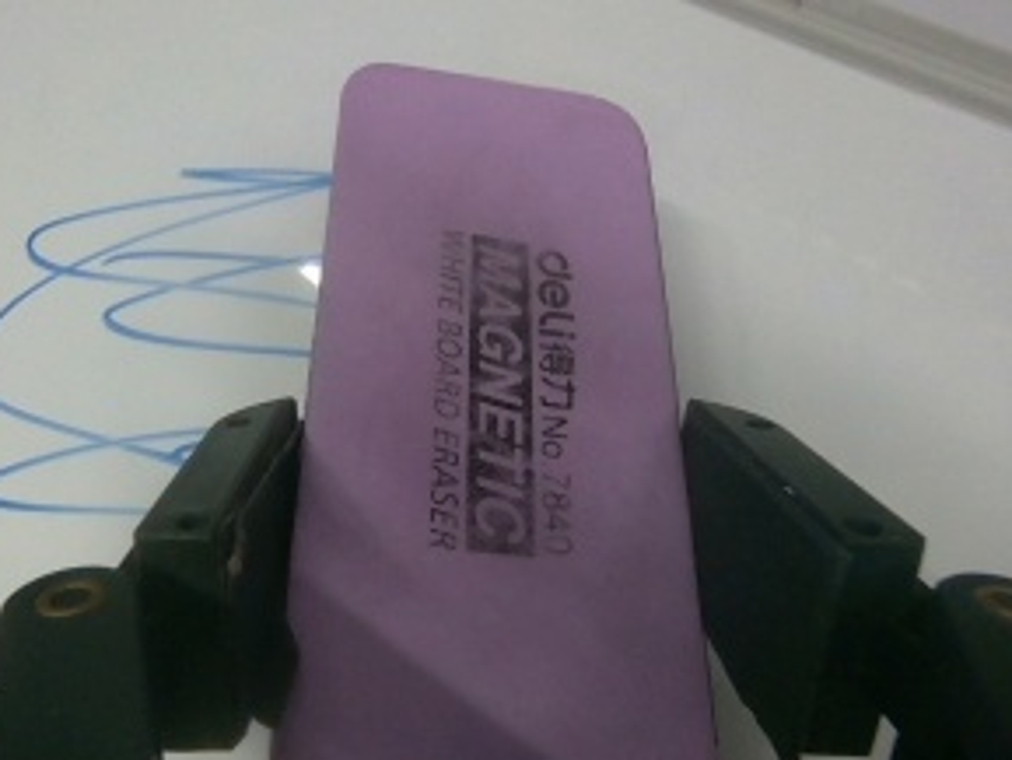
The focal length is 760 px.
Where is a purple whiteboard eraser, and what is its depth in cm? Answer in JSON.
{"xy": [498, 716], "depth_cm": 7.9}
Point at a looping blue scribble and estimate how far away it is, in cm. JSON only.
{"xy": [236, 190], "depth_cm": 16.3}
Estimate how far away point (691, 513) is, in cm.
9.2
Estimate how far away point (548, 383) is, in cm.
9.5
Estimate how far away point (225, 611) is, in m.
0.07
